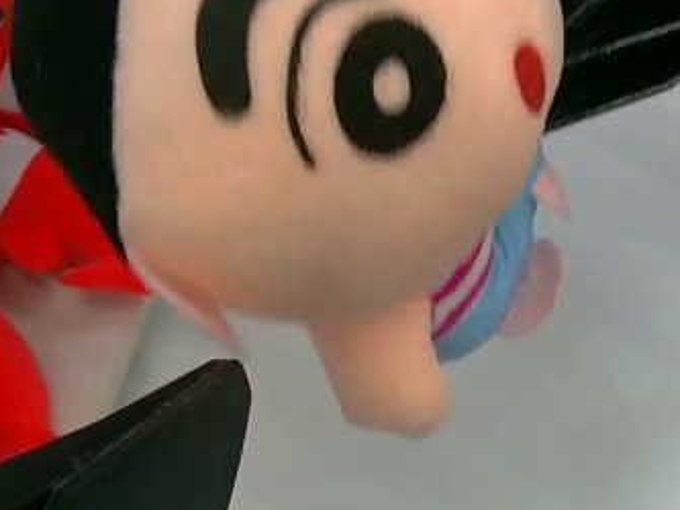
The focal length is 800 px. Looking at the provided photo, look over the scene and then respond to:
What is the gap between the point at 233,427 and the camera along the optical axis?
0.15 meters

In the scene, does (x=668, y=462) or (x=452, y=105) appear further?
(x=668, y=462)

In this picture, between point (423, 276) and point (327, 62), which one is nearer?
point (327, 62)

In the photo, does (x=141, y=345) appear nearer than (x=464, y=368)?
No

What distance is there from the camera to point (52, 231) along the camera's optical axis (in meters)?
0.55

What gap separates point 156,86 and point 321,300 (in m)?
0.05

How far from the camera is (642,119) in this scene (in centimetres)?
68.1

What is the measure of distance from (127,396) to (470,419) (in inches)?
9.68

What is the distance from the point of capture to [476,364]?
57.7 centimetres

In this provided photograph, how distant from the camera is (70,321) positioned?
560mm

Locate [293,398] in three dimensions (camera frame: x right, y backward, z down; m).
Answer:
(-0.032, -0.581, 0.103)

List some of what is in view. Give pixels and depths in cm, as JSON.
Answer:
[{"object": "doll", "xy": [333, 52], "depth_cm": 13.1}]

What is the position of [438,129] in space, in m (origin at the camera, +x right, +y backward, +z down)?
(0.017, -0.137, -0.022)

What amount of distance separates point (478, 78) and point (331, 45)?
27 millimetres

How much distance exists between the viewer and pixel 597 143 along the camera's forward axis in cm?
67.3

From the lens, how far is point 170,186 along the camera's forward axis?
0.452 feet

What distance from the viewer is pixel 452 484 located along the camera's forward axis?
53.2 cm

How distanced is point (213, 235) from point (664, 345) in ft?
1.66
